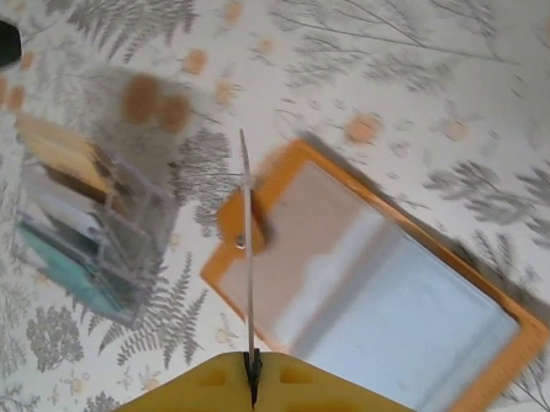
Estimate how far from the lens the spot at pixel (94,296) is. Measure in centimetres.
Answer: 30.4
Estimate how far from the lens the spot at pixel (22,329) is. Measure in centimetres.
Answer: 40.1
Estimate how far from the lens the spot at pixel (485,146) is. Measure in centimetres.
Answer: 23.6
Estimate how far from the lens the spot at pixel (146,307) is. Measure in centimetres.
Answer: 33.2
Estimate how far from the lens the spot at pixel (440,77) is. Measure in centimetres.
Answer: 25.1
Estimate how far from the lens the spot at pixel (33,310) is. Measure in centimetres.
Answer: 39.6
